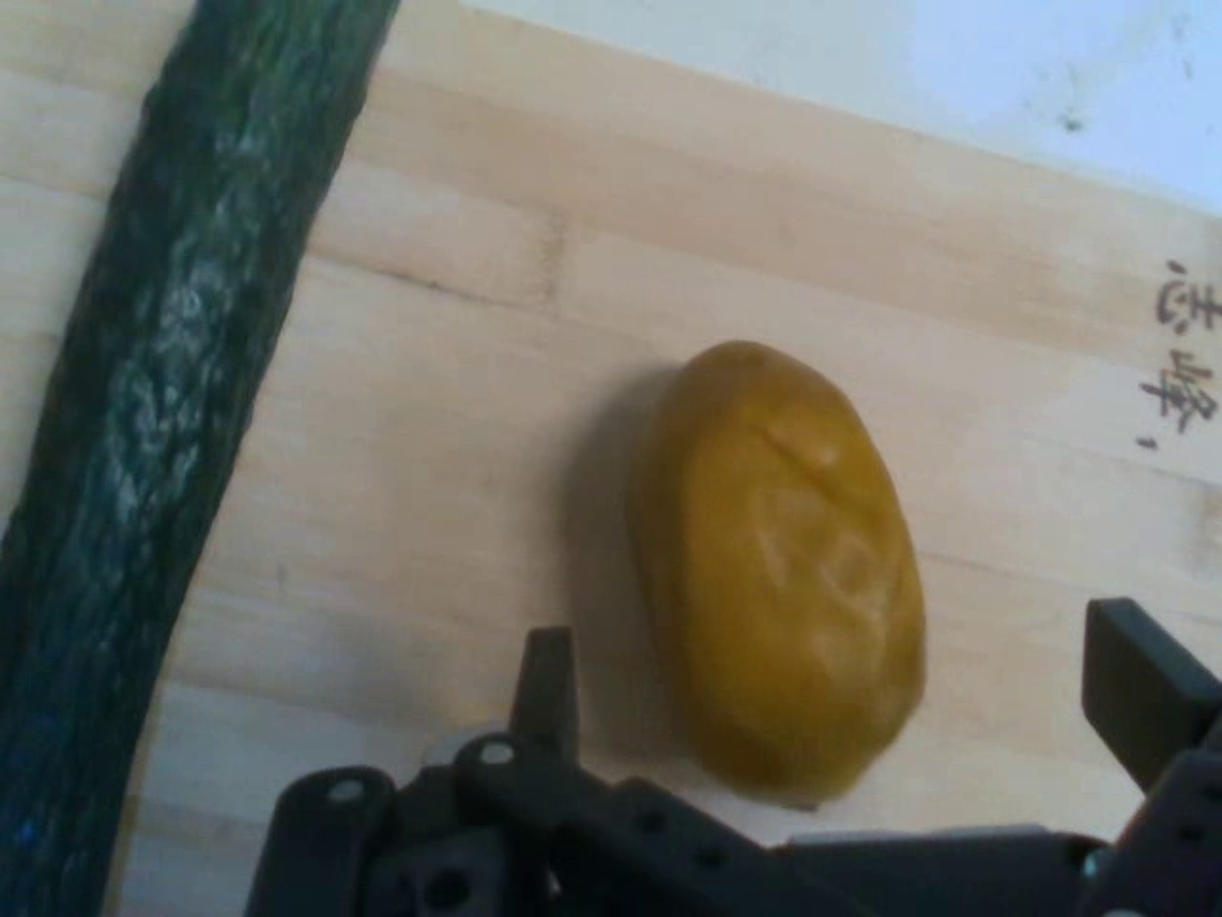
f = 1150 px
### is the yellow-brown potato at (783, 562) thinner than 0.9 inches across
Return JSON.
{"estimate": false}

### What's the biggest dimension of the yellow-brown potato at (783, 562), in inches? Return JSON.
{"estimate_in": 3.3}

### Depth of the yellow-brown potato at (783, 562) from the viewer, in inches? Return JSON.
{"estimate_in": 7.6}

